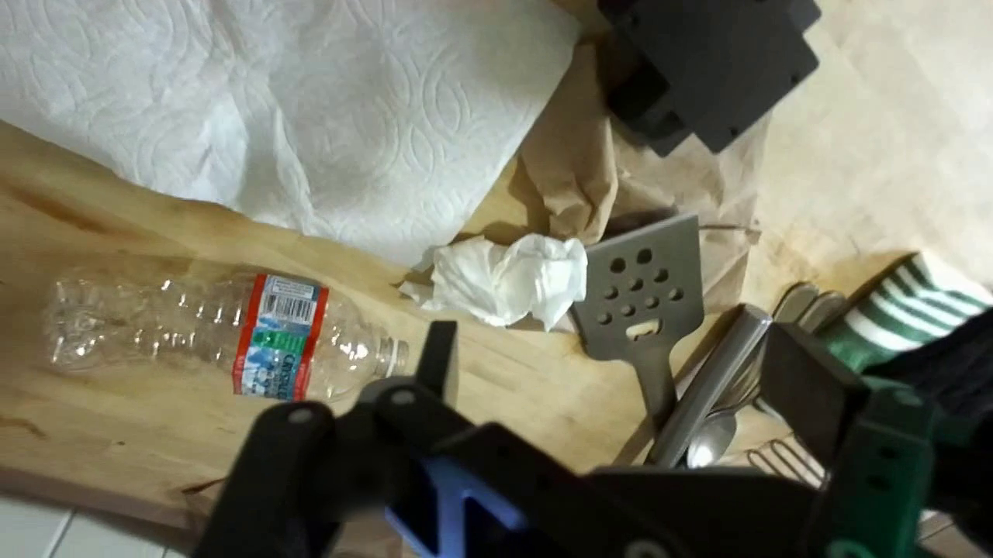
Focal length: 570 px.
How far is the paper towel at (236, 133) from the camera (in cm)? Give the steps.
Real span ~ 24.2 cm
Endpoints: (30, 133), (527, 133)
Span in pixels = 527 - 30 = 497 px
Depth = focal length * real span / span in pixels = 570 * 24.2 / 497 = 27.8 cm
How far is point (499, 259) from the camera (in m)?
0.326
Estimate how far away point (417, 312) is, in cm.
37.5
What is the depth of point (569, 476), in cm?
8.5
